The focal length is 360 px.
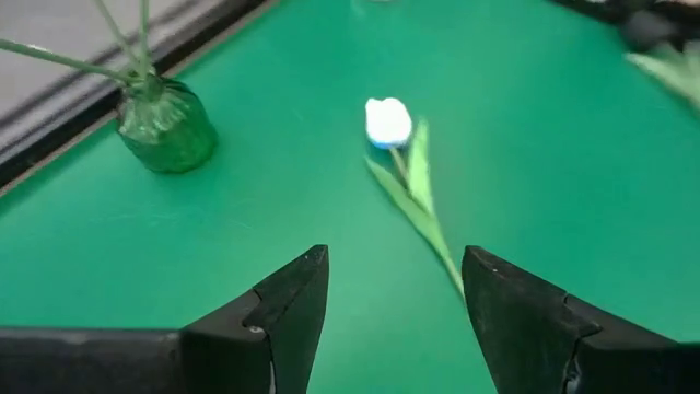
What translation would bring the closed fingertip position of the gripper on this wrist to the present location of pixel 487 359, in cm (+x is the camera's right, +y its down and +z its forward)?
(1.9, 1.6, -3.3)

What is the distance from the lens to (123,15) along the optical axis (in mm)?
393

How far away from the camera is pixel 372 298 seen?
25.6 cm

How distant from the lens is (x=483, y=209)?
0.973 ft

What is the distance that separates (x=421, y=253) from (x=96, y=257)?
24.3cm

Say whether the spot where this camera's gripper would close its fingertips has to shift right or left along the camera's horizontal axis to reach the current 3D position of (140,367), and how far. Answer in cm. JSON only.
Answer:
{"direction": "left", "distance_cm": 3.2}

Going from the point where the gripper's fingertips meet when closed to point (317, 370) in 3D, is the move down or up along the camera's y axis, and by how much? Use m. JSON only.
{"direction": "down", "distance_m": 0.092}

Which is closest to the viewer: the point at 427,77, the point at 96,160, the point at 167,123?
the point at 167,123

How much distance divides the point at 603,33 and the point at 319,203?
0.411 meters

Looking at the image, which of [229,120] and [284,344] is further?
[229,120]

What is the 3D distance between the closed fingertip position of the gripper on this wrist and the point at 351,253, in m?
0.164

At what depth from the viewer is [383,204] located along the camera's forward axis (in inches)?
11.58

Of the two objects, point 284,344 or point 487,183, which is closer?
point 284,344

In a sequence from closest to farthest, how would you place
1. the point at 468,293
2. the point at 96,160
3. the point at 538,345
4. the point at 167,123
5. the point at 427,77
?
the point at 538,345, the point at 468,293, the point at 167,123, the point at 96,160, the point at 427,77

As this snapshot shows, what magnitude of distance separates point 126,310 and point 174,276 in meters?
0.036

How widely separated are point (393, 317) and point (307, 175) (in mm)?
135

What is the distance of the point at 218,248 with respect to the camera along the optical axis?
268 mm

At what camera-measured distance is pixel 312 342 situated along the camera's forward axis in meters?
0.087

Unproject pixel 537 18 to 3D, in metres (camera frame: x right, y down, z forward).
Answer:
(0.228, -0.225, 0.433)

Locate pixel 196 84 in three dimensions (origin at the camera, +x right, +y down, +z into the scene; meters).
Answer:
(-0.156, -0.115, 0.349)

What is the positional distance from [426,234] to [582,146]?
192 mm

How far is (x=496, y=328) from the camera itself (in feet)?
0.254

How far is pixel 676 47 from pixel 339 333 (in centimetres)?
47.7

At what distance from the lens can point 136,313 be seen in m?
0.241

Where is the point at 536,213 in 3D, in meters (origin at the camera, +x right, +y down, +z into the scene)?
(0.155, 0.011, 0.298)

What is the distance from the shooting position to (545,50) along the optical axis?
1.320 ft

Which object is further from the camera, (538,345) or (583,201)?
(583,201)
